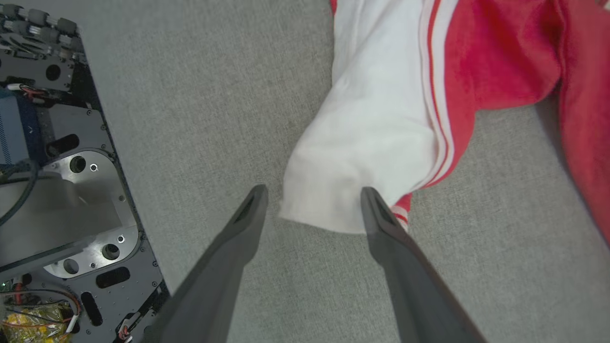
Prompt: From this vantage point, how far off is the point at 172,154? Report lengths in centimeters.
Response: About 15.3 cm.

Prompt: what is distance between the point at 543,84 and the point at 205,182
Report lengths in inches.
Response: About 8.0 in.

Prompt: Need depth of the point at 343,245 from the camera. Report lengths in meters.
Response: About 0.145 m.

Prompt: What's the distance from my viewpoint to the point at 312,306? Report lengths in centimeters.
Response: About 15.0 cm.

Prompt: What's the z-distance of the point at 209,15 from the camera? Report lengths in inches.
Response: About 5.7 in.

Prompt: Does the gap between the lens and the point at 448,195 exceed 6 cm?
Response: Yep.

